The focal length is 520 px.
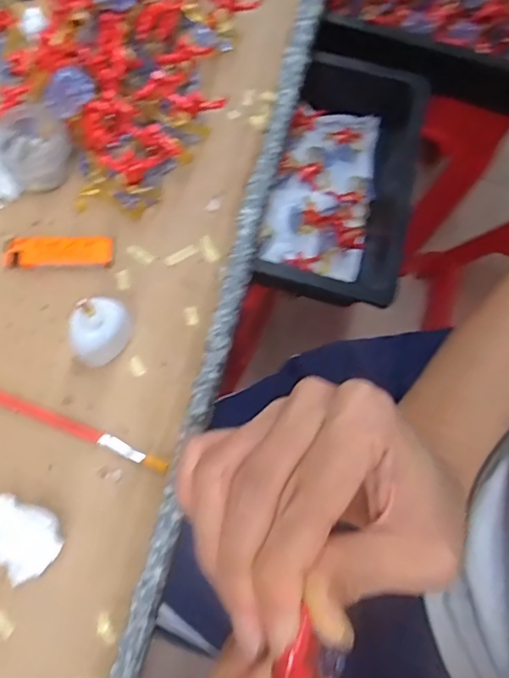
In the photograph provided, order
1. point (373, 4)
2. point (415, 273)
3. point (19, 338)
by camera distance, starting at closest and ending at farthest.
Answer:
point (19, 338), point (373, 4), point (415, 273)

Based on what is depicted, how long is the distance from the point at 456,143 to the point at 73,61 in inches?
28.54

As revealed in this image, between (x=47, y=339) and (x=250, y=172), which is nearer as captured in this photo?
(x=47, y=339)

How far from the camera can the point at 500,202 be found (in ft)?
4.93

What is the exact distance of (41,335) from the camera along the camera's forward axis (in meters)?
0.36

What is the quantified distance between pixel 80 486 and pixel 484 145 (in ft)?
2.78

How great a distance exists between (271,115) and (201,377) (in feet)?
0.77

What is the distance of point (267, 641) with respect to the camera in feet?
0.56

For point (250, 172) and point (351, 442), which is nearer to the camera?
point (351, 442)

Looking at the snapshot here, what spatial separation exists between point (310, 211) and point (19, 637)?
1.851 feet

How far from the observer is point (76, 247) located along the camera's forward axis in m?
0.38

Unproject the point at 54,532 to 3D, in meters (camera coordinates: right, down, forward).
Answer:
(-0.125, 0.118, 0.311)

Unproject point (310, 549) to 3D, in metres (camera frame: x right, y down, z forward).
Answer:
(0.015, 0.064, 0.172)

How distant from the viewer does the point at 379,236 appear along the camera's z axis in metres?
0.71

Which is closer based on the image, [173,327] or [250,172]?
[173,327]

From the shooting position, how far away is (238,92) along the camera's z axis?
45.1cm

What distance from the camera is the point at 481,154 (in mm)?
937

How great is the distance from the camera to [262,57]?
1.493 feet

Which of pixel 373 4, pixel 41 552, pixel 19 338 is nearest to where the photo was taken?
pixel 41 552

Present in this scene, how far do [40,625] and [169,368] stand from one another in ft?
0.61

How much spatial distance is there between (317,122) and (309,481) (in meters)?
0.66

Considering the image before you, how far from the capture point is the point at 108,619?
0.34 m

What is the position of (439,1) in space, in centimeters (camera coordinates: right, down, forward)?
(24.4, -46.6, 74.8)
